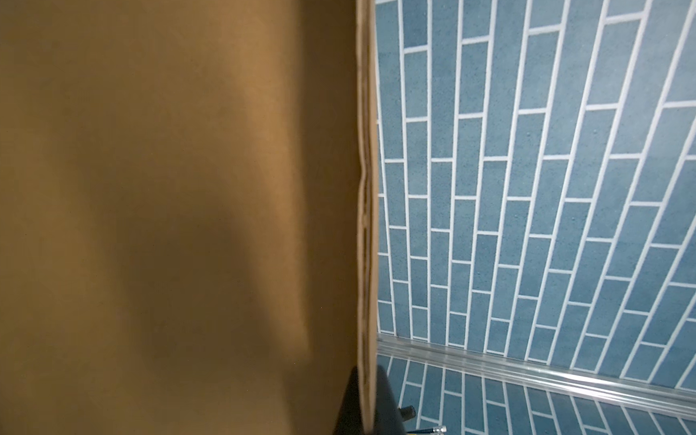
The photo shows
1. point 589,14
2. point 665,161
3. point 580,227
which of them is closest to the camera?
point 589,14

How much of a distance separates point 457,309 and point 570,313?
20.2 cm

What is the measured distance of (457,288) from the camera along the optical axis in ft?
1.784

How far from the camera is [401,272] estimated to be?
0.579 metres

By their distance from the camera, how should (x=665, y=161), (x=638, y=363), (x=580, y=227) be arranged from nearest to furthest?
(x=665, y=161), (x=580, y=227), (x=638, y=363)

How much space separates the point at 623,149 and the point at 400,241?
0.362 metres

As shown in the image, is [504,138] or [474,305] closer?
[504,138]

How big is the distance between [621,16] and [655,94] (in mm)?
100

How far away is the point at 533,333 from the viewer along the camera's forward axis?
520mm

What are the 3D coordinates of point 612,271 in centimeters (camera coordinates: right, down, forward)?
(43.9, 8.4, 41.9)

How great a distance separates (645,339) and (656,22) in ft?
1.556

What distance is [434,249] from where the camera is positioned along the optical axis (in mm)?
525

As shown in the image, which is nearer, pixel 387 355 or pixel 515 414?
pixel 515 414

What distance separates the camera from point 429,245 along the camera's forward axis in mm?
525

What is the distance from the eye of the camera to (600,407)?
0.481 m

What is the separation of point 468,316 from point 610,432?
0.293 meters

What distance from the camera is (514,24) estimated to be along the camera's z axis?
0.349m

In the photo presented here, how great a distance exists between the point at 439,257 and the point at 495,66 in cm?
31.6

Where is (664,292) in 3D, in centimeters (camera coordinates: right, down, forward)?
(51.3, 11.2, 40.0)

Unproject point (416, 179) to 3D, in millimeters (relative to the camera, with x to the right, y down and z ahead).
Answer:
(126, -63, 481)

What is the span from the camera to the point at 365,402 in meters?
0.072

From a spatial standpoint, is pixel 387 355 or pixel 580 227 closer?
pixel 580 227

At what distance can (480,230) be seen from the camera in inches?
18.69
